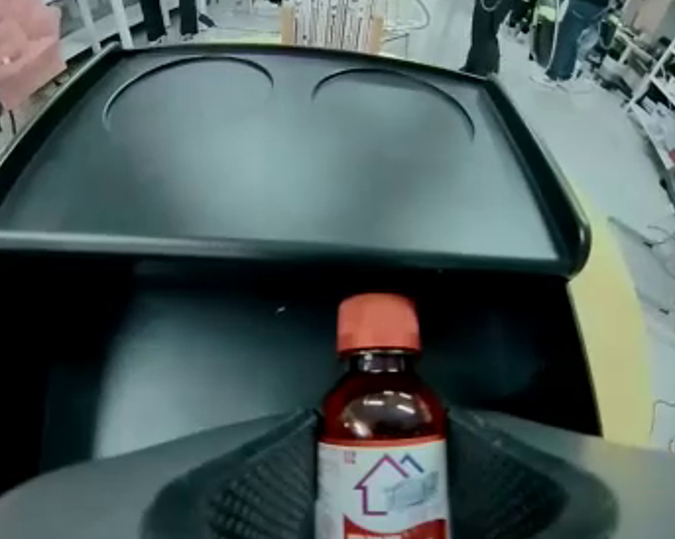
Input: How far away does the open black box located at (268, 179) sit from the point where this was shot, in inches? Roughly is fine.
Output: 4 in.
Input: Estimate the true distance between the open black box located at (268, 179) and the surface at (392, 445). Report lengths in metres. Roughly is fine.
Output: 0.10 m.
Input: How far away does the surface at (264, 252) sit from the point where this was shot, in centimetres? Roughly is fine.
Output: 9 cm.
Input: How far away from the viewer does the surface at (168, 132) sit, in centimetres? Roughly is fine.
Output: 11 cm.
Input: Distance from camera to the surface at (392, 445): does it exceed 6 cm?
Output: Yes.
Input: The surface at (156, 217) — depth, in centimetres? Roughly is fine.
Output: 10 cm.
